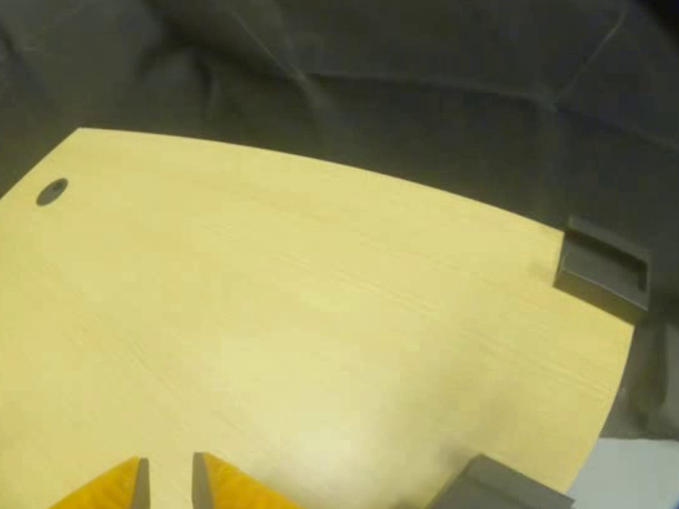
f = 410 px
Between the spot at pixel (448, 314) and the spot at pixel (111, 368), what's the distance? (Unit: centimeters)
about 23.9 cm
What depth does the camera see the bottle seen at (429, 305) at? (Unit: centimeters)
can't see any bottle
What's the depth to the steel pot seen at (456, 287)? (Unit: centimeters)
not visible
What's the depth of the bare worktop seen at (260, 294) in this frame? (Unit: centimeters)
about 27.9 cm
